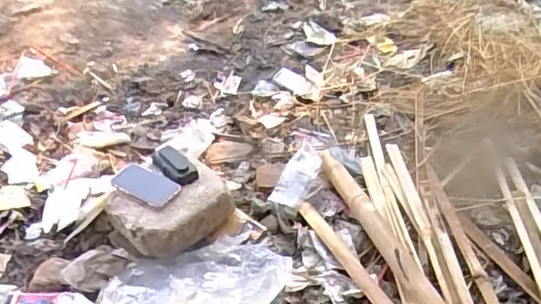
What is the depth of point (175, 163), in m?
1.04
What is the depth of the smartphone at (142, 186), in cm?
101.8
